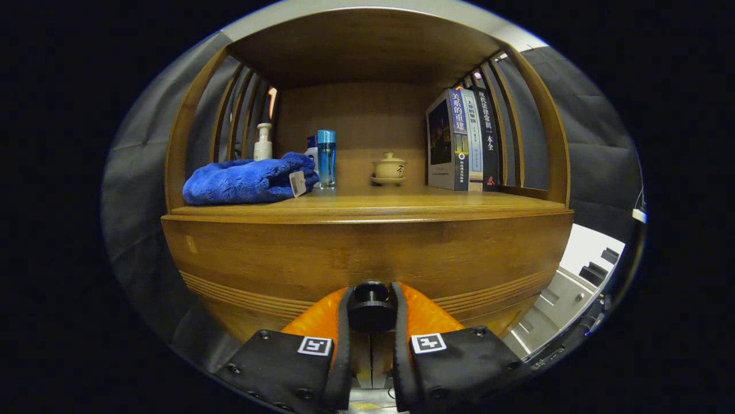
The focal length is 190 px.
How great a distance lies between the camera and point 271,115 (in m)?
0.415

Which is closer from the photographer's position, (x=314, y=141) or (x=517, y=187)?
(x=517, y=187)

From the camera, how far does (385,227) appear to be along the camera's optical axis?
15.9 cm

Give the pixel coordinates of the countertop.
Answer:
(402, 202)

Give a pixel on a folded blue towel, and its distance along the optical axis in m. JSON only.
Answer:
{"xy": [247, 181], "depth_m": 0.160}

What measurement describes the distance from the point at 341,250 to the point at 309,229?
0.116 ft

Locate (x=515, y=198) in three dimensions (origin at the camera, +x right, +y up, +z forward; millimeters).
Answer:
(229, 30, 236)

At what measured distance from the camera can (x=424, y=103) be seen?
18.30 inches

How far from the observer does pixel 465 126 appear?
0.297 metres

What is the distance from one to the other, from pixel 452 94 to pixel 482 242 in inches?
13.34

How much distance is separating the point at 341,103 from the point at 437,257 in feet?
1.753

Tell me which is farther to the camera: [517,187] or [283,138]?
[283,138]

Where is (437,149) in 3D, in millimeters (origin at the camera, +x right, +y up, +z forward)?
(152, 174, 395)

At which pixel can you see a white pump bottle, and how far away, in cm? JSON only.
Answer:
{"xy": [263, 142], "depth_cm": 35.8}

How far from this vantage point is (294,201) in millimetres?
200

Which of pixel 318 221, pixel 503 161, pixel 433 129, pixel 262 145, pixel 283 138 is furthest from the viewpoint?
pixel 283 138

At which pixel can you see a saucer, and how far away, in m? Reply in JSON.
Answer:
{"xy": [388, 181], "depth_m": 0.425}

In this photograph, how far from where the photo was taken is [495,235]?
16.8 centimetres

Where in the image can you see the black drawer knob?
[371, 306]

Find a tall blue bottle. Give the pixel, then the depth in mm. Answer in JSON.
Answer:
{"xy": [326, 158], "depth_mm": 389}

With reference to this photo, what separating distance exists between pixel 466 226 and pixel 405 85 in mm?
554

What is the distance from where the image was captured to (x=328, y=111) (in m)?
0.464

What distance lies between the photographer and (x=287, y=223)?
0.500 ft
